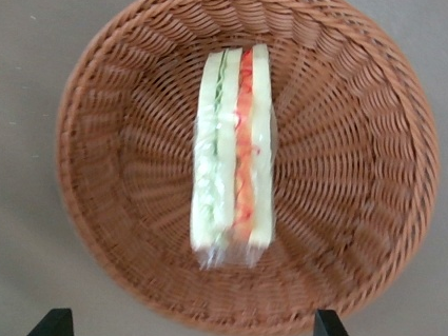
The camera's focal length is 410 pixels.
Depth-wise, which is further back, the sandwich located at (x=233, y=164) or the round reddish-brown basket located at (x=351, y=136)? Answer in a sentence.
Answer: The round reddish-brown basket is the farther one.
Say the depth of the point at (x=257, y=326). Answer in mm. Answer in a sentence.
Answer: It's roughly 354 millimeters from the lens.
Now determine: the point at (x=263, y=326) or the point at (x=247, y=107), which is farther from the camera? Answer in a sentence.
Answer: The point at (x=263, y=326) is the farther one.
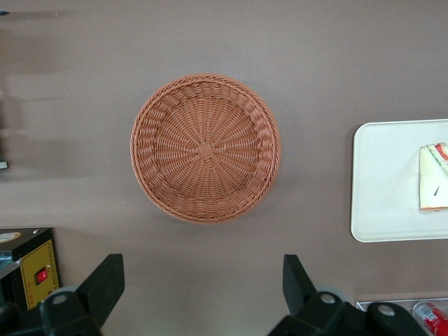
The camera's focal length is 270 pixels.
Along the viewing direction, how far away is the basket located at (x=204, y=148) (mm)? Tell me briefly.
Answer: Close to 571 millimeters.
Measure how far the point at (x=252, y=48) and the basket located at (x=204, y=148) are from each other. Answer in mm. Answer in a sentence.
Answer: I'd say 226 millimeters.
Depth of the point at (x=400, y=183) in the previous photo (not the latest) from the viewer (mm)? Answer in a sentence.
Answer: The depth is 308 millimeters.
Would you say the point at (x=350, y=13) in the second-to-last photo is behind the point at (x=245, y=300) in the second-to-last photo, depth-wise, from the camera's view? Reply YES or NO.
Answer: NO
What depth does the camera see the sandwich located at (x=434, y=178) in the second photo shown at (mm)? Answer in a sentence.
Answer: The sandwich located at (x=434, y=178) in the second photo shown sits about 587 millimeters away.
